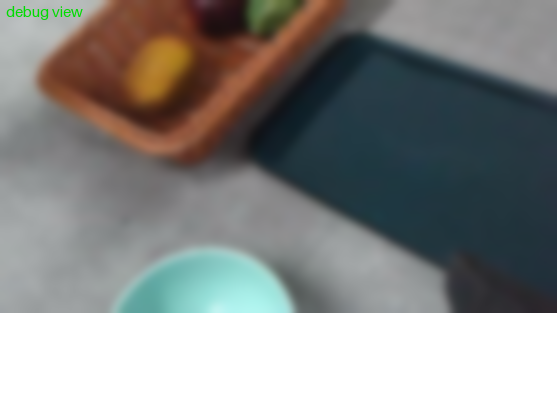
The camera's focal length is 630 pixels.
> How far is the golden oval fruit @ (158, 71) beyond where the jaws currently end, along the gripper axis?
about 406 mm
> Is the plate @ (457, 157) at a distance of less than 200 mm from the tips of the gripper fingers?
nope
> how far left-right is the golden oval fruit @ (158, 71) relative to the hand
49 mm left
